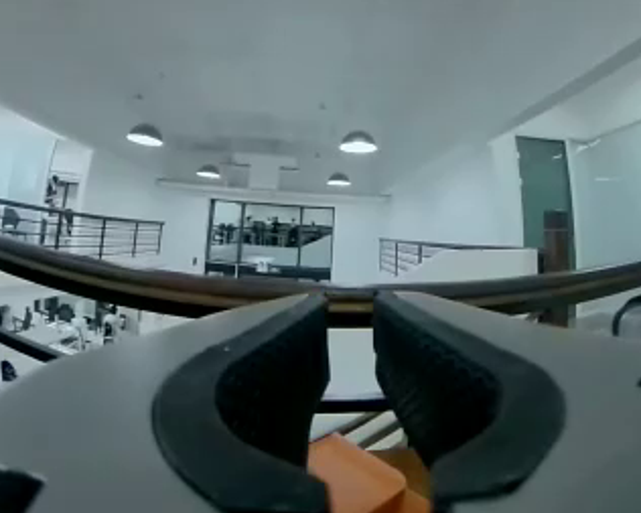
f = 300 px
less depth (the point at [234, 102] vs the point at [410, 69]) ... The point at [410, 69]
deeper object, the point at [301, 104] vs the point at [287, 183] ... The point at [287, 183]
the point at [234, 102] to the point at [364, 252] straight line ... 4.25 m
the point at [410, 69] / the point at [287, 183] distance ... 3.75 m
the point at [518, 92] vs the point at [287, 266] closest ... The point at [518, 92]
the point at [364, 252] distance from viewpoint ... 6.94 m
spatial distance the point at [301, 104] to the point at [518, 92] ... 3.04 m
